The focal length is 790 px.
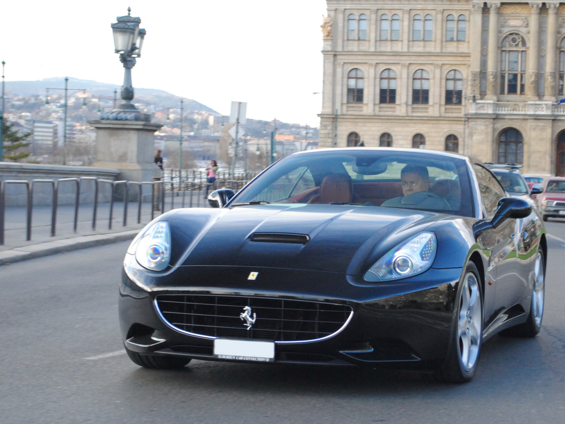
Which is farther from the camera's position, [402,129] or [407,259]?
[402,129]

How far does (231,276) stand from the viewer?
3.84 m

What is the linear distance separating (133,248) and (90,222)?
11980 millimetres

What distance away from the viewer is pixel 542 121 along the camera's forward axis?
7158cm

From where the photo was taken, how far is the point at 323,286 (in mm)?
3731

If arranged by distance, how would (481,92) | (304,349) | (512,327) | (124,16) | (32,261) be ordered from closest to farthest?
(304,349) → (512,327) → (32,261) → (124,16) → (481,92)

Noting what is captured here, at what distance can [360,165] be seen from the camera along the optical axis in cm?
526

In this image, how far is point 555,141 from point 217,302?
72.5 m

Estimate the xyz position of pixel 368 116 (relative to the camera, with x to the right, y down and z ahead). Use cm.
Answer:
(858, -953, 7915)

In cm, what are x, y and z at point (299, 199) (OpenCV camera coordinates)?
(11, -8, 535)

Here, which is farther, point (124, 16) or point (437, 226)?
point (124, 16)

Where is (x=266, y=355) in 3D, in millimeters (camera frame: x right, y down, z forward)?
(-76, 677, 3730)

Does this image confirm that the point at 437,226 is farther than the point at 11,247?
No

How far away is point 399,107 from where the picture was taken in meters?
79.2

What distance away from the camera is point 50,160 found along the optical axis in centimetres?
7705

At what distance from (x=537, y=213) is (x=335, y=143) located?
70972mm

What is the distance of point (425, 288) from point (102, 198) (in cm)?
1659

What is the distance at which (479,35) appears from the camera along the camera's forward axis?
244 ft

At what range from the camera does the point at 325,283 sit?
374 cm

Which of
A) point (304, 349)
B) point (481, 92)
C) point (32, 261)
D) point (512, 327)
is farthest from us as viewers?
point (481, 92)

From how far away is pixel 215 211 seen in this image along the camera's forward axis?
478 centimetres

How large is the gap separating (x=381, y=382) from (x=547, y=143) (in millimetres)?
71069

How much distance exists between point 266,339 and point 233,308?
0.22 metres
